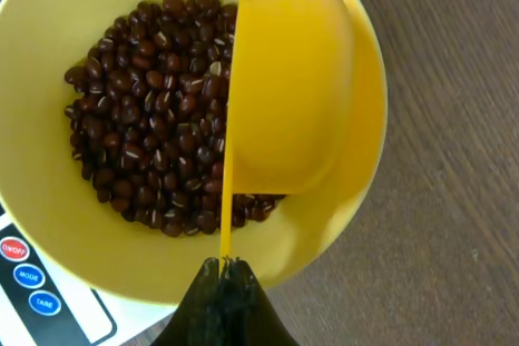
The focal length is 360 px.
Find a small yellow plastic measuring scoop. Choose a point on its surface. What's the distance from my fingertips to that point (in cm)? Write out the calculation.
Where the fingertips would meet: at (228, 277), depth ~ 9.5 cm
Small yellow plastic measuring scoop: at (291, 69), depth ~ 9.4 cm
Forward = object depth - fingertip depth = 9.4 - 9.5 = -0.1 cm
Right of the fingertips ~ 1.6 cm
Down from the fingertips ~ -5.5 cm
Distance = sqrt(forward**2 + right**2 + down**2) = sqrt((-0.1)**2 + 1.6**2 + (-5.5)**2) = 5.7 cm
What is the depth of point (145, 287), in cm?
10.9
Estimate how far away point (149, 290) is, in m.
0.108
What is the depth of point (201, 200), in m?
0.138
